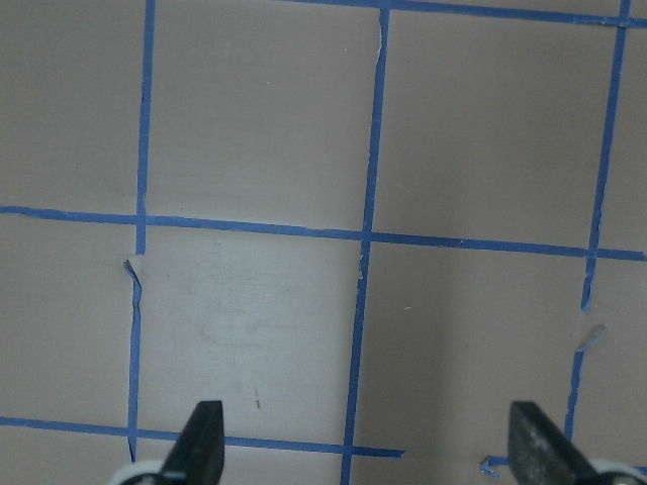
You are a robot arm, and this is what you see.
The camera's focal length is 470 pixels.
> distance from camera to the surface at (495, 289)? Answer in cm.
50.2 centimeters.
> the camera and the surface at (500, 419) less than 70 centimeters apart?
Yes.
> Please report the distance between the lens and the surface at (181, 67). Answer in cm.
48.3 centimeters.
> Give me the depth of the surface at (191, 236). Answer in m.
0.500 meters.
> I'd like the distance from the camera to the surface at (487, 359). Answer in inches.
20.1 inches.
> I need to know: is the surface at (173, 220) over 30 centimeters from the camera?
Yes.
